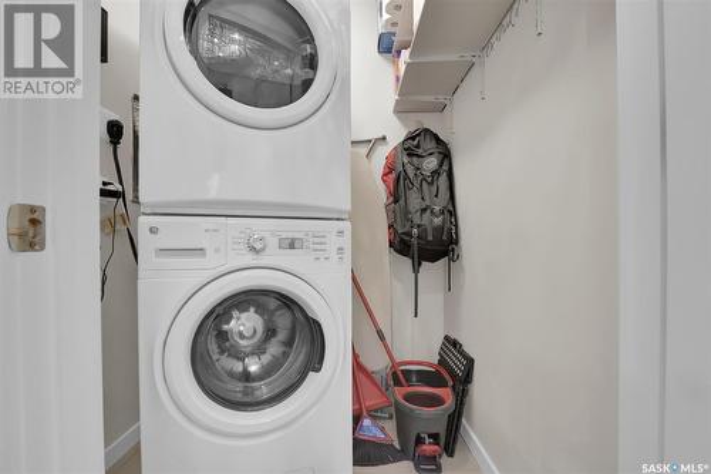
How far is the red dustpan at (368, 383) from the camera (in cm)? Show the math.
Endpoints: (354, 348), (354, 416)
Real span ≈ 36.8 cm
Apparent span = 416 − 348 = 68 px
Focal length ≈ 300 px
Distance = focal length × real span ÷ apparent span = 300 × 36.8 ÷ 68 = 162.4 cm
